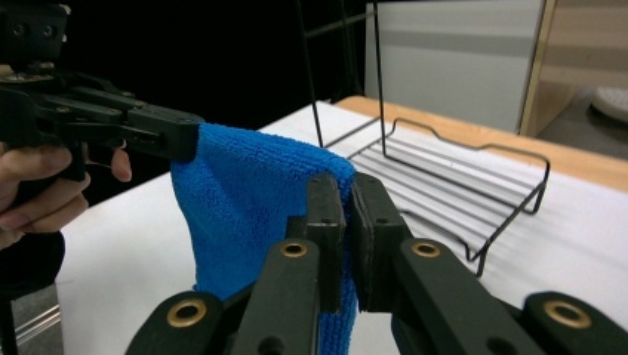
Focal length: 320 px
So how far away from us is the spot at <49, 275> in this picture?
Around 0.25 m

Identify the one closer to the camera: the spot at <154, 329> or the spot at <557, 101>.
The spot at <154, 329>

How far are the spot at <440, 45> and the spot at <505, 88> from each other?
Around 0.34 m

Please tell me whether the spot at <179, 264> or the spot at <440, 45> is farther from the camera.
The spot at <440, 45>

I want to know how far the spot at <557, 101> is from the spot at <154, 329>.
Around 1.91 m

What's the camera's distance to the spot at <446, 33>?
Around 1.41 m

